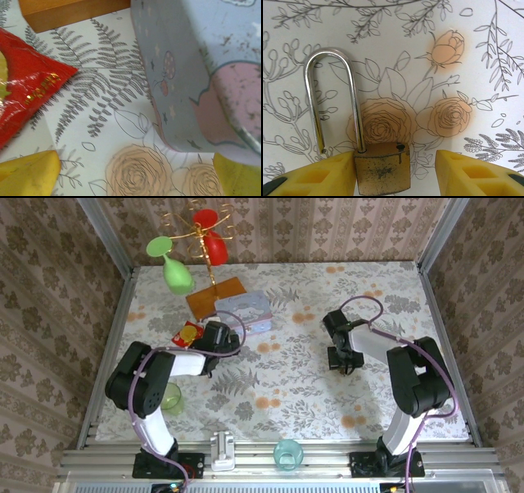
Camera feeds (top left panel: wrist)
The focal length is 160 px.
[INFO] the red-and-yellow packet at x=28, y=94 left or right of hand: Left
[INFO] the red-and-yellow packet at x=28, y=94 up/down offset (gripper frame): 0.03 m up
